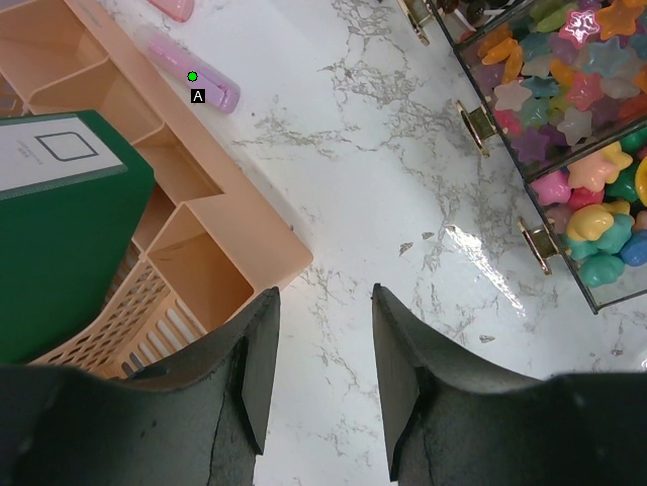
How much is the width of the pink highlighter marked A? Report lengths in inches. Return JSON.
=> {"value_in": 1.0}
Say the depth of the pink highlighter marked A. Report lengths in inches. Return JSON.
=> {"value_in": 13.1}
